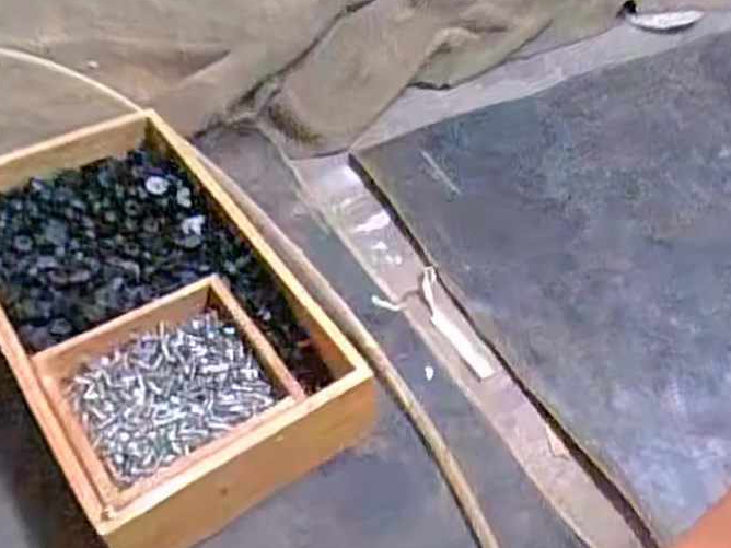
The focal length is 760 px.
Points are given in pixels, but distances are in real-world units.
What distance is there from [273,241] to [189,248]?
68mm

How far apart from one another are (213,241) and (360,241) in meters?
0.145

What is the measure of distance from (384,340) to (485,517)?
0.173m

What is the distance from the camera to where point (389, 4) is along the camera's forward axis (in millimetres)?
1017

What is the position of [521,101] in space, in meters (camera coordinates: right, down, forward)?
(0.187, -0.208, 0.891)

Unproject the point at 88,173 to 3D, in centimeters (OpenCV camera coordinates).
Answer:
(-24.1, -8.9, 70.3)

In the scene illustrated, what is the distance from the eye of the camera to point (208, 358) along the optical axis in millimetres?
578

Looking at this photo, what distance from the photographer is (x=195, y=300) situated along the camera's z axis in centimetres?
59.4

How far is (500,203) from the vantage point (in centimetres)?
81.9

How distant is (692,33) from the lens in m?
0.975

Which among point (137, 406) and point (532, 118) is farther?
point (532, 118)

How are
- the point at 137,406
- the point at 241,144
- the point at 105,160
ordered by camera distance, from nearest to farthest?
the point at 137,406 < the point at 105,160 < the point at 241,144

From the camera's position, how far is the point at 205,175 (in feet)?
2.305

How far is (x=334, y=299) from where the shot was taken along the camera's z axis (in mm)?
646

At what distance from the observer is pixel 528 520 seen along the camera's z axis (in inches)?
21.13

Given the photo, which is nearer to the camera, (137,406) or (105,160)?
(137,406)

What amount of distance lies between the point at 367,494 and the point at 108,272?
273 millimetres

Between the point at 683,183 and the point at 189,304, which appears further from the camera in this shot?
the point at 683,183

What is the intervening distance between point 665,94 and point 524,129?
201 millimetres

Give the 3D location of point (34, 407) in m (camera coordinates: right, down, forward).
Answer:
(-0.218, 0.089, 0.541)

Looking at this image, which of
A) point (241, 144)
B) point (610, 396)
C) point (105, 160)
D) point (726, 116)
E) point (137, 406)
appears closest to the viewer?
point (137, 406)

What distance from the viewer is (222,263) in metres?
0.633

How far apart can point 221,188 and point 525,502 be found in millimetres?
371
